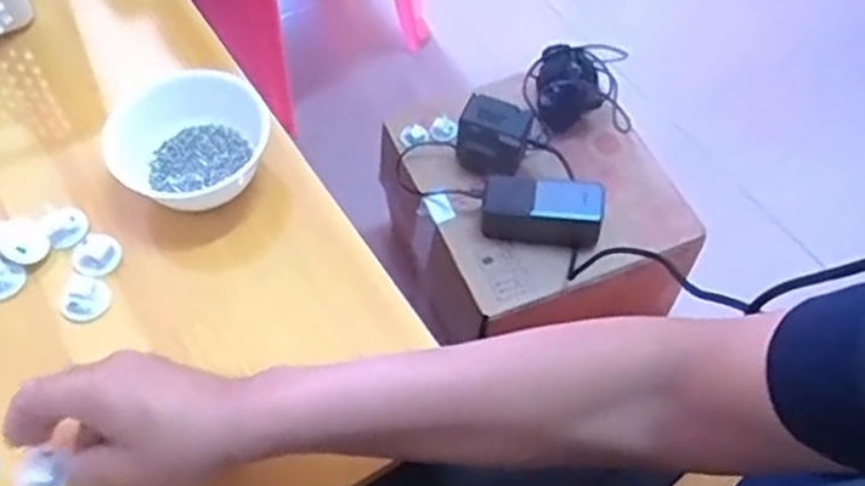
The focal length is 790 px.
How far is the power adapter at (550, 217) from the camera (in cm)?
86.4
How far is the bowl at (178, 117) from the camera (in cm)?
58.7
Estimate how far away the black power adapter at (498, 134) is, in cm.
89.3
